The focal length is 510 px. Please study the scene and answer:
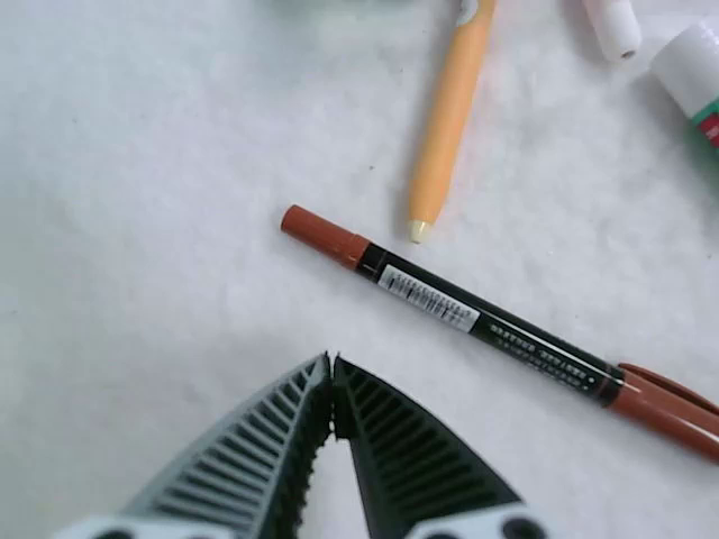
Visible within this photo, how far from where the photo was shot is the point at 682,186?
0.527ft

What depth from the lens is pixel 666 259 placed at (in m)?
0.157

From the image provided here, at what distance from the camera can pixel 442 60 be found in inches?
6.87

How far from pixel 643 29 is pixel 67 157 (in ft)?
0.657

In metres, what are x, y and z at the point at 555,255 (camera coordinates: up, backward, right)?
(0.008, -0.160, 0.062)

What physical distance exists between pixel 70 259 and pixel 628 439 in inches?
7.21

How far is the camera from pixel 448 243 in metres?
0.162

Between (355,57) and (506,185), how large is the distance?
69 mm

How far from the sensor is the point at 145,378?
160 millimetres

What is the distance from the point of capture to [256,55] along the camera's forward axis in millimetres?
180

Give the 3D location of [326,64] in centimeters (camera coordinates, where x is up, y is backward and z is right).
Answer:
(7.6, -17.8, -1.1)

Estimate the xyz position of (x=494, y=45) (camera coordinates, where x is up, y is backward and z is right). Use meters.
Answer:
(0.081, -0.176, 0.047)

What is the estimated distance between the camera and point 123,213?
171 mm

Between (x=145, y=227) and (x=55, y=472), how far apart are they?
81 mm

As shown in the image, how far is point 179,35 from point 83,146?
0.172ft

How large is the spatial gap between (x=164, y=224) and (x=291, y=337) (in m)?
0.058

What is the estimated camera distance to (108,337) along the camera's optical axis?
0.164 m

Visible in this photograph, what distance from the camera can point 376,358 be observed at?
0.511 feet
